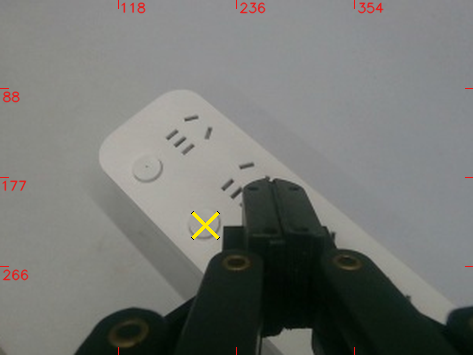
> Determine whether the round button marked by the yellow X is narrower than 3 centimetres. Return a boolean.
true
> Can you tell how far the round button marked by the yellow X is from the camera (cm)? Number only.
15.9
